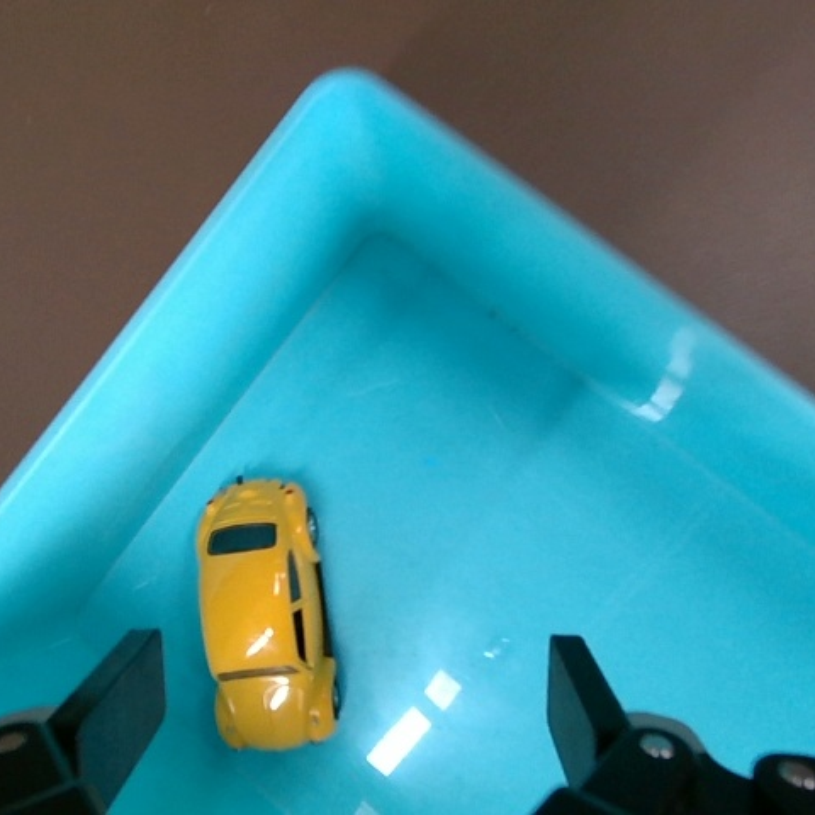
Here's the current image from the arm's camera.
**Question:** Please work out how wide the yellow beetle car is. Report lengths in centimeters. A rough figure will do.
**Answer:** about 5 centimetres

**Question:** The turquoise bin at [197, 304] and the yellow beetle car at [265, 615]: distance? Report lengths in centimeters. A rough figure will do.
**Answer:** about 12 centimetres

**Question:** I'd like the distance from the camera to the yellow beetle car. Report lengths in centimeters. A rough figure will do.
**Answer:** about 24 centimetres

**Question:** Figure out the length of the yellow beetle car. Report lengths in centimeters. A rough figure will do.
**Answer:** about 11 centimetres

